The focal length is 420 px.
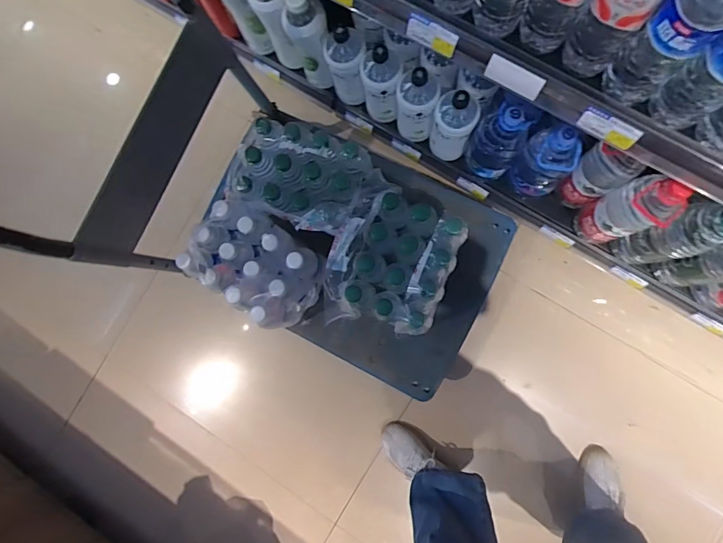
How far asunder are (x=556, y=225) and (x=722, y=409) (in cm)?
64.5

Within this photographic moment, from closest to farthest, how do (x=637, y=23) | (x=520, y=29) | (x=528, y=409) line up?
1. (x=637, y=23)
2. (x=520, y=29)
3. (x=528, y=409)

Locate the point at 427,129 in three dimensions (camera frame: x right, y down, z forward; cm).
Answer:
(14.4, -30.8, 91.8)

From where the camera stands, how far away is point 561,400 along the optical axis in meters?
1.14

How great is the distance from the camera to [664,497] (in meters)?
1.08

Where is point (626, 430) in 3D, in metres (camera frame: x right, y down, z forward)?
(0.691, 0.414, 1.104)

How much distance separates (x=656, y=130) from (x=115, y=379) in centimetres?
136.7

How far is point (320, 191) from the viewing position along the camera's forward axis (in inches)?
32.46

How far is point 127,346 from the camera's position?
4.015 ft

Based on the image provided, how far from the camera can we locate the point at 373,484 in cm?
109.9

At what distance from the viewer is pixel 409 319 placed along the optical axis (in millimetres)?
782

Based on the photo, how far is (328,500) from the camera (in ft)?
3.66

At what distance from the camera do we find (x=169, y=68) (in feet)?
2.08

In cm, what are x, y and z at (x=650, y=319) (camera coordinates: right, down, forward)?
(75.3, 12.6, 110.6)

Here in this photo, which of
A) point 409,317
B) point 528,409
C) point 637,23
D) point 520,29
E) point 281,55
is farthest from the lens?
point 528,409

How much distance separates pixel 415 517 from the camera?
88.0cm

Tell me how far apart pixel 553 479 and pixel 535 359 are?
0.29 metres

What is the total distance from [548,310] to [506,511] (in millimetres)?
503

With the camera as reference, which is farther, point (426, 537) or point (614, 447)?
point (614, 447)

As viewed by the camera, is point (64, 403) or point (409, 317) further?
point (64, 403)

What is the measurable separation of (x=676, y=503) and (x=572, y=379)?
376mm

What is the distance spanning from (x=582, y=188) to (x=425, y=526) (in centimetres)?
72.5
